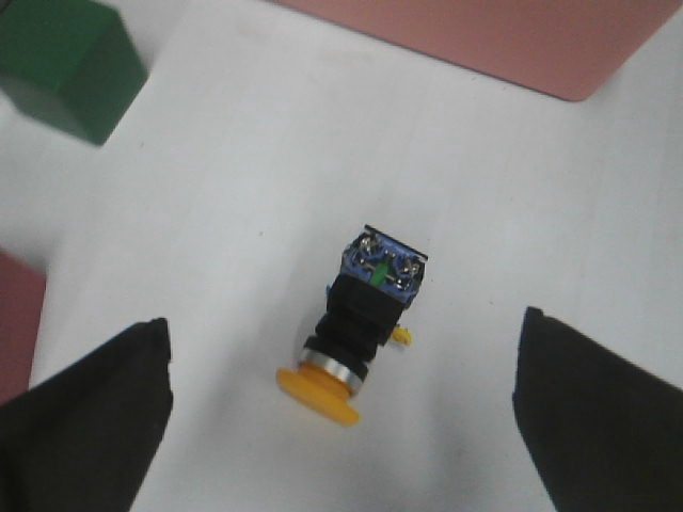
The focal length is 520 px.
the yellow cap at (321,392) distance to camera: 8 inches
